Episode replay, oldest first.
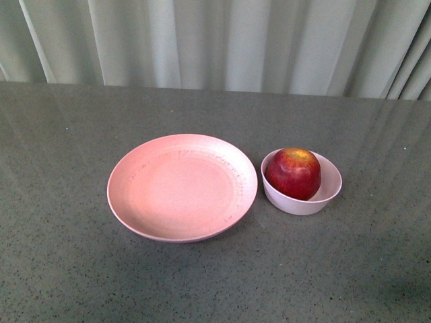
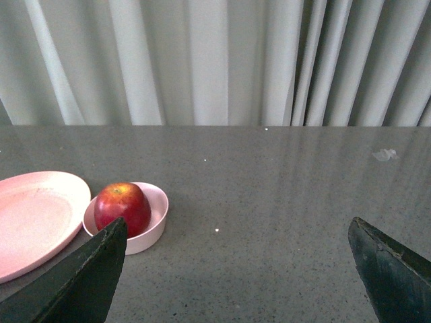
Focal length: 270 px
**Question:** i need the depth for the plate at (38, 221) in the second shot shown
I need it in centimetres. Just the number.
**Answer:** 41.6

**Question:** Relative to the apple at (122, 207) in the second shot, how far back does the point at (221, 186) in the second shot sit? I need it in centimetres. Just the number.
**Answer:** 14.4

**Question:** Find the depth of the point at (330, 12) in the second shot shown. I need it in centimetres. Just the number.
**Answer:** 54.9

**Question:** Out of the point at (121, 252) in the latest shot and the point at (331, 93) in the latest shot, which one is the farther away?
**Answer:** point at (331, 93) in the latest shot

